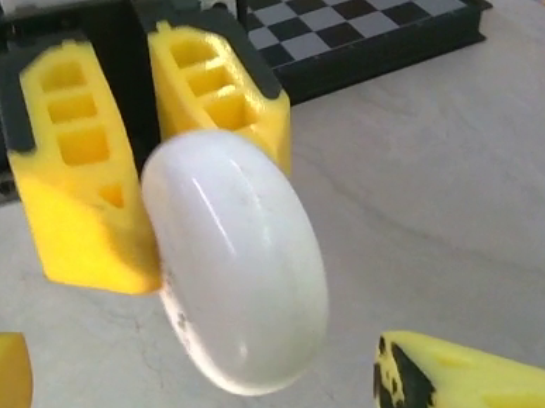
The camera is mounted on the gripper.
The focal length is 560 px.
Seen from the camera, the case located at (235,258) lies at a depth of 8.4 cm.
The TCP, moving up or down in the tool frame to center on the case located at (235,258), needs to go 2.1 cm up.
